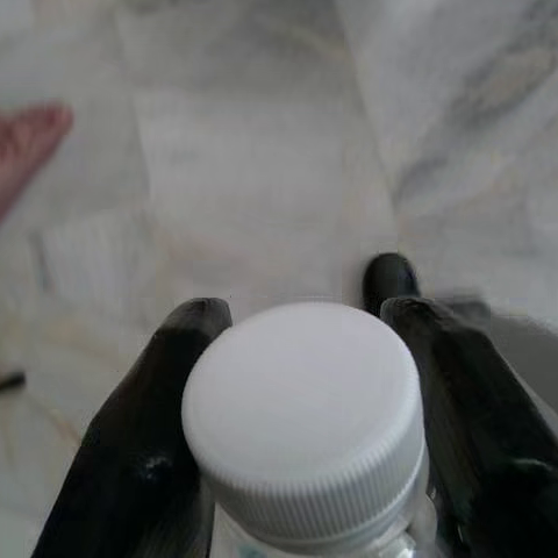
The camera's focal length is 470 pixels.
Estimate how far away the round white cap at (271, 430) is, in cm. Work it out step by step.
Physical size ≈ 3.1 cm
Edge pixels: (184, 430), (423, 430)
Size in the image = 423 − 184 = 239 px
Distance from the camera = focal length × physical size ÷ size in the image = 470 × 3.1 ÷ 239 = 6.1 cm
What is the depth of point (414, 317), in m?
0.080
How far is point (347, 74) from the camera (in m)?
0.649
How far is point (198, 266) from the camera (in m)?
0.663
